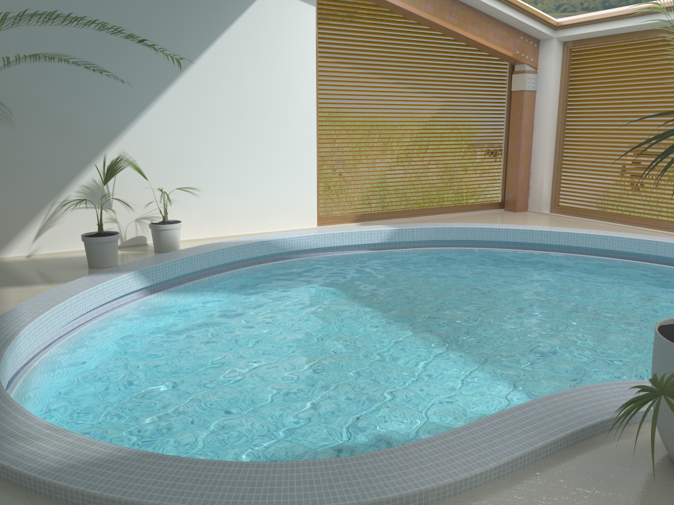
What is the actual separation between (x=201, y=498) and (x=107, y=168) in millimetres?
5399

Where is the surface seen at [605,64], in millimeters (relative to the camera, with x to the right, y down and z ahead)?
(4486, -3143, 9763)

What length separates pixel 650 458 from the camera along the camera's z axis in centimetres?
286

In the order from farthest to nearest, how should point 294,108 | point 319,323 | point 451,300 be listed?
point 294,108
point 451,300
point 319,323

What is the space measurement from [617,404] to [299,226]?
6.27 m

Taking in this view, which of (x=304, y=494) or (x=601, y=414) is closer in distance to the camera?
(x=304, y=494)

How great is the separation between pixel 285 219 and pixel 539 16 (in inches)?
212

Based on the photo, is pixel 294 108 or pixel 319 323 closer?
pixel 319 323

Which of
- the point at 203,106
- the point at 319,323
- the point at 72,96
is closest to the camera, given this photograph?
the point at 319,323

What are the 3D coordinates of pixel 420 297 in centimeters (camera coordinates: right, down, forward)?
(92, 50, 641)

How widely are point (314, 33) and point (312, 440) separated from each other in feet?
21.8

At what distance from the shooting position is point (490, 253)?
8.60m

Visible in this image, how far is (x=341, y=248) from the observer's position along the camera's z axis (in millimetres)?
8617

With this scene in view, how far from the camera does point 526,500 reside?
2.55 metres

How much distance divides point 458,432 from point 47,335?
3572 millimetres

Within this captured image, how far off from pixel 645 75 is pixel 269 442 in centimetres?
870

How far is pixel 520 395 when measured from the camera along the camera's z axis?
410cm

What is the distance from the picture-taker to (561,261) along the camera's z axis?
319 inches

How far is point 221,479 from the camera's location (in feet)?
8.42

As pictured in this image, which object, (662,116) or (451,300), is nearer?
(451,300)

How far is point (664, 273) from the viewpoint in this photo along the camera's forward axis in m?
7.46

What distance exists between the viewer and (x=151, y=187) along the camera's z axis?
779 cm

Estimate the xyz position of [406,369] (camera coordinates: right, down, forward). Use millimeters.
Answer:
(538, 911, 4526)
